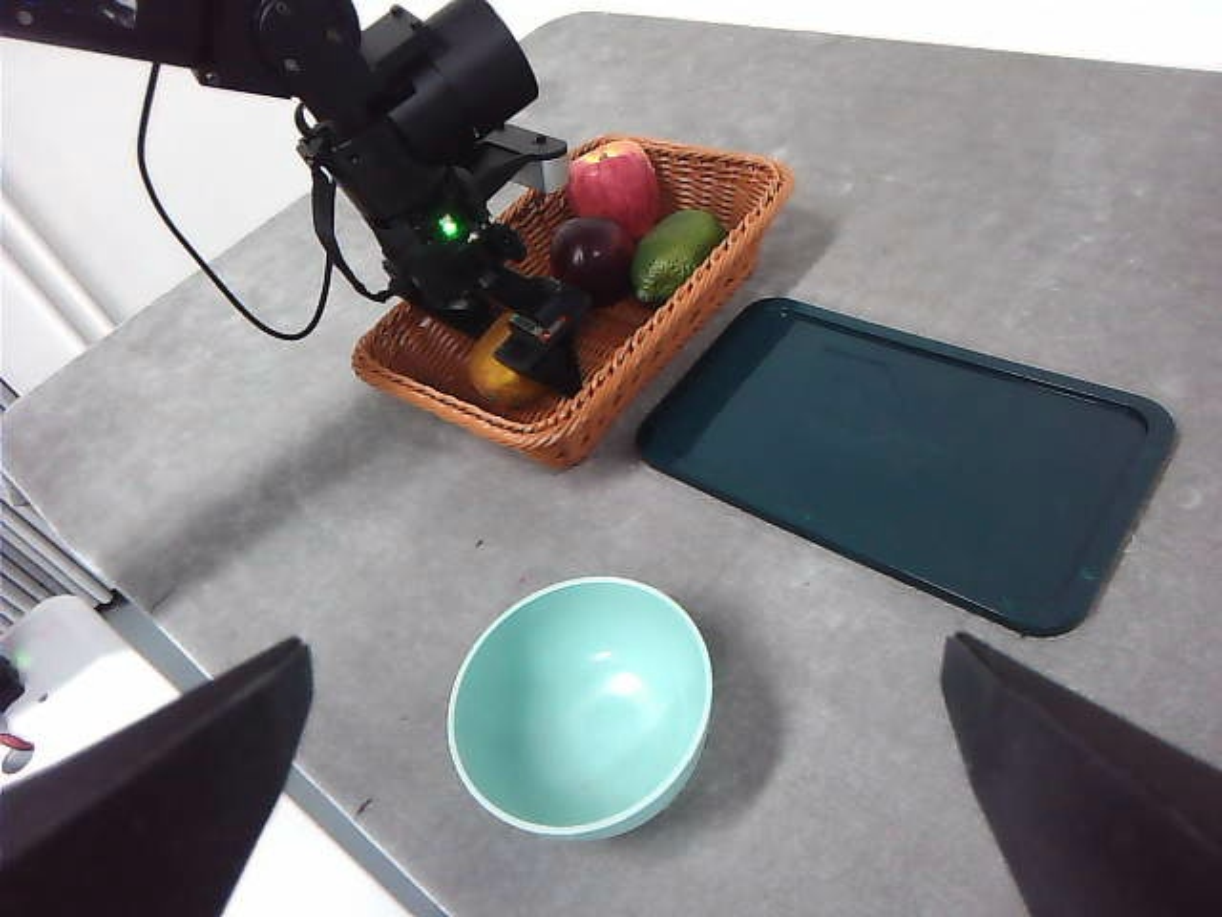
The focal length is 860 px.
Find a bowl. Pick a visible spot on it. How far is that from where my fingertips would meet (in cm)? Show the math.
Where the fingertips would meet: pixel (633, 663), depth ≈ 12.3 cm
Bowl: pixel (577, 707), depth ≈ 42.3 cm
Forward = object depth − fingertip depth = 42.3 − 12.3 = 30.0 cm
Right of the fingertips ≈ -2.5 cm
Down from the fingertips ≈ 9.4 cm
Total distance = √(forward² + right² + down²) = √(30.0² + (-2.5)² + 9.4²) = 31.5 cm
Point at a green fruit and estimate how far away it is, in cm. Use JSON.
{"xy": [671, 249], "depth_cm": 56.8}
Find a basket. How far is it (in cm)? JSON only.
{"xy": [573, 432], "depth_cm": 49.6}
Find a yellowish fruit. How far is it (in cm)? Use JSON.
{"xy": [489, 367], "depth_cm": 54.1}
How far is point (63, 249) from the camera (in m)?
1.27
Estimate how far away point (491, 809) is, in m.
0.35
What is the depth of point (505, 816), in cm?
35.1
